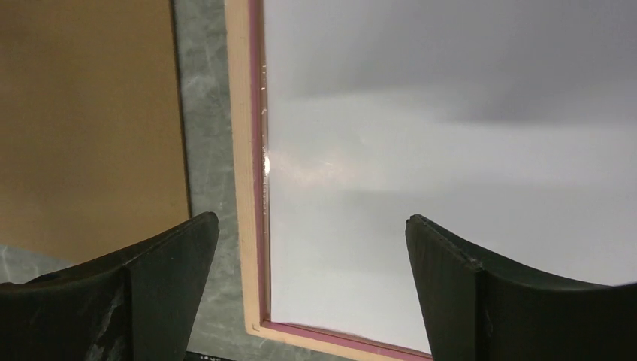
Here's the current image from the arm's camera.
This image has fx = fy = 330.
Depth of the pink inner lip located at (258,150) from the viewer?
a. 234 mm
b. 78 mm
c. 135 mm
a.
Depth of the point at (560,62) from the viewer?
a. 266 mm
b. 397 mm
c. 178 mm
c.
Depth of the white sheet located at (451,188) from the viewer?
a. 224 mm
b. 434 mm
a.
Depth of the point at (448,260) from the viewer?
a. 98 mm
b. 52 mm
a.
